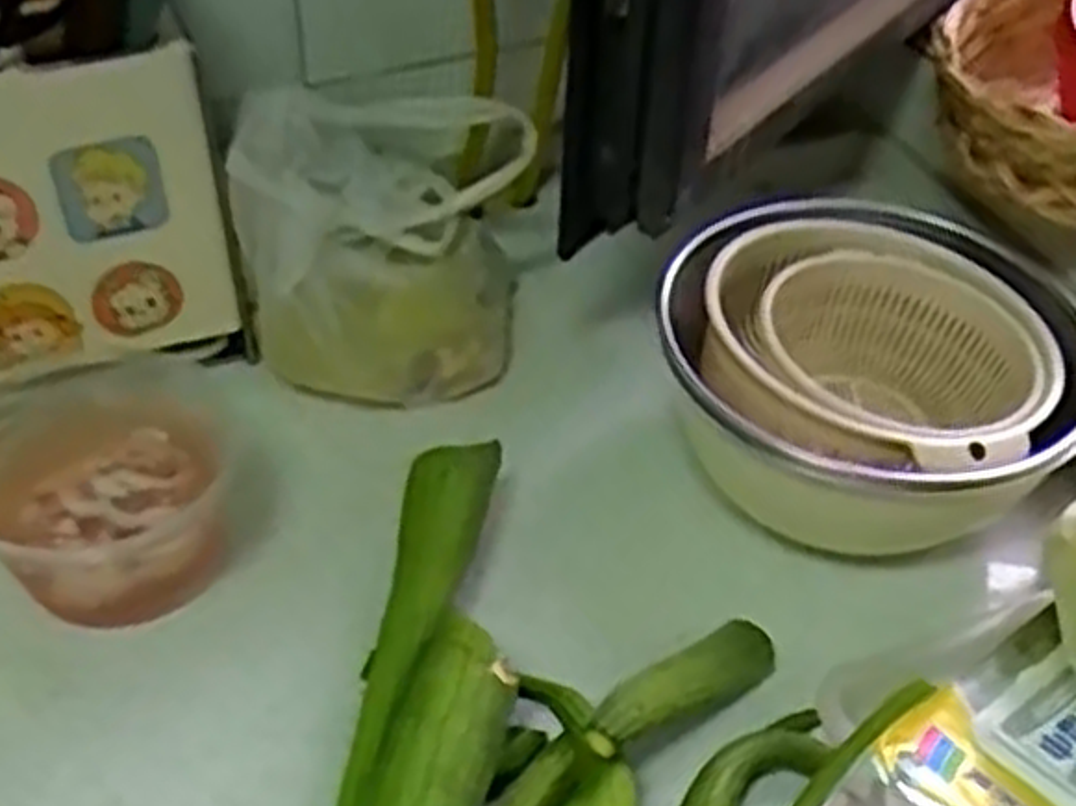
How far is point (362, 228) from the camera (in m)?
0.785
